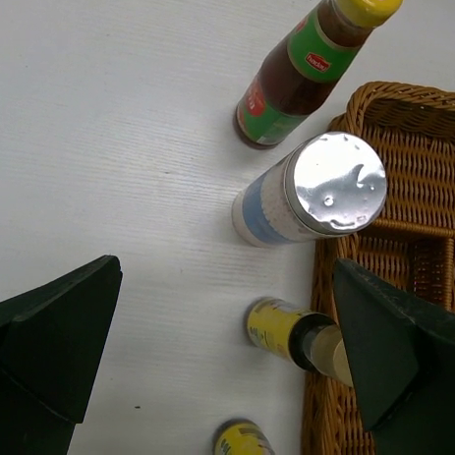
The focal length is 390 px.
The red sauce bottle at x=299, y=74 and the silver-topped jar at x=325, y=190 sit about 8.1 centimeters from each other.
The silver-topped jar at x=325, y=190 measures 5.2 centimeters across.
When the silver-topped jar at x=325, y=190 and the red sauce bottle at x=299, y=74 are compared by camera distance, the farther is the red sauce bottle.
